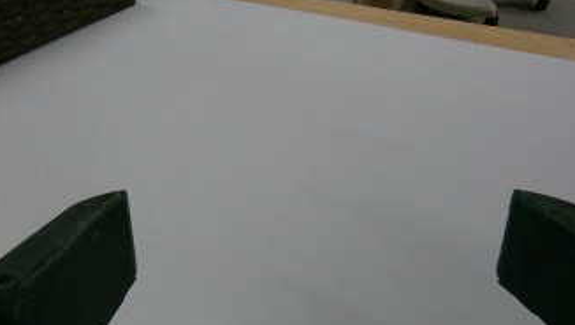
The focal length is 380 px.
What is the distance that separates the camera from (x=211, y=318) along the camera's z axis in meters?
0.19

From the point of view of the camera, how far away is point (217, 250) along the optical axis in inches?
8.70

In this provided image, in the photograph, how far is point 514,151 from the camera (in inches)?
10.53

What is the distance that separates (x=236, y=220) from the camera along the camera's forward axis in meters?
0.24

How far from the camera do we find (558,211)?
79 millimetres

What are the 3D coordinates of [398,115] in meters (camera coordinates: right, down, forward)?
(0.088, -0.037, 0.306)

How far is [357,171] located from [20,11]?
1.317 ft

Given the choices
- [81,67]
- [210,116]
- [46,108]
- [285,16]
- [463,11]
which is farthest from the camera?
[463,11]

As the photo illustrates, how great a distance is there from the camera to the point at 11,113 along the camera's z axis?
1.128 feet

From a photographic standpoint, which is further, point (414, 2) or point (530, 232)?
point (414, 2)

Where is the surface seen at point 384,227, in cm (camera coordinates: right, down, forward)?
(5.7, 3.9, 22.6)

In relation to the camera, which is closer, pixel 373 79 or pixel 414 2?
pixel 373 79

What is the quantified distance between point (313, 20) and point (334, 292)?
0.34 meters

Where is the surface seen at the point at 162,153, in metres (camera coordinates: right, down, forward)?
(-0.095, -0.007, 0.289)

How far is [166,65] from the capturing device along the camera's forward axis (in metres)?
0.39

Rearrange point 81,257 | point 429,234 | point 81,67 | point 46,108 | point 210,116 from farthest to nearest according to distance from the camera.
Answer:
1. point 81,67
2. point 46,108
3. point 210,116
4. point 429,234
5. point 81,257

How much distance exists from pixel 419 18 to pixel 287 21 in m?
0.16

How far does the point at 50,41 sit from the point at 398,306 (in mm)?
471

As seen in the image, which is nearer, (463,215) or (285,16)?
(463,215)

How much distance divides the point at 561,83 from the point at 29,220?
1.378 ft

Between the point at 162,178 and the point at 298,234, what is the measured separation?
0.11m

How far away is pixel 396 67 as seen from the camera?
0.36 metres

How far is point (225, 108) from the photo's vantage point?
0.33 m
